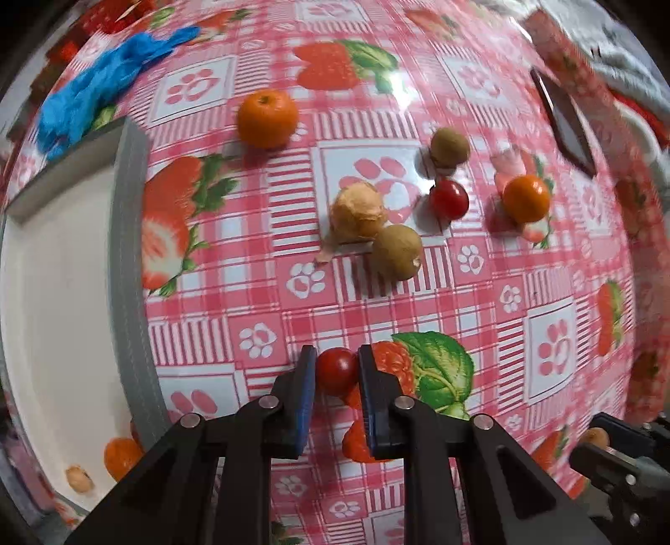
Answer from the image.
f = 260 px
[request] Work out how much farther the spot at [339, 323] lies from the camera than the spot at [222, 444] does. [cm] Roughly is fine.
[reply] Something like 7 centimeters.
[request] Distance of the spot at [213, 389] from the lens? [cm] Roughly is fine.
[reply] I'd say 13 centimeters.
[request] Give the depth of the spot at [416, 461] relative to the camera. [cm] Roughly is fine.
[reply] 5 centimeters from the camera.
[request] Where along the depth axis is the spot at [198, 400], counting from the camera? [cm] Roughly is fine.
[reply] It's 12 centimeters away.
